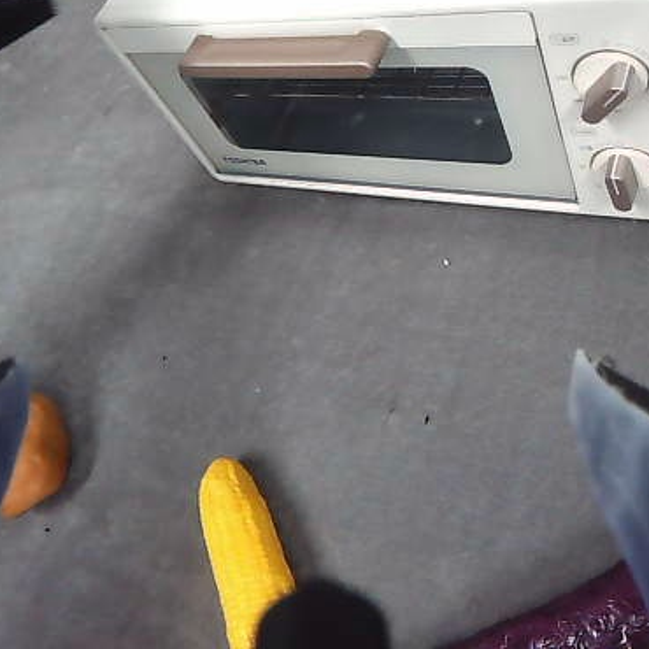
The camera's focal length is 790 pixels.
Input: Say how far the tool tip is from the handle near [321, 57]. Measure in inches. Reply in plain English.
Output: Close to 12.8 inches.
Input: Say how far the tool tip is from the corn cob. Measure in inches. Reply in plain English.
Output: Close to 14.0 inches.
